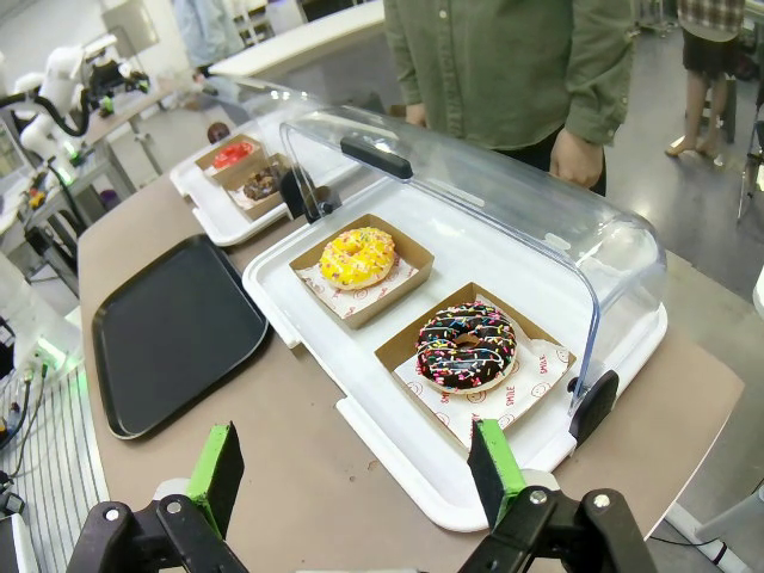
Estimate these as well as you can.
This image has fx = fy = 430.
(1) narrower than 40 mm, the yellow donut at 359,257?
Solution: No
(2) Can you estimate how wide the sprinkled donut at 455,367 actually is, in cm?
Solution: Roughly 8.9 cm
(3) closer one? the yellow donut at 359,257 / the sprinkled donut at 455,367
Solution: The sprinkled donut
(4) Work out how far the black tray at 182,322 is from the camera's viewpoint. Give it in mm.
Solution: Roughly 569 mm
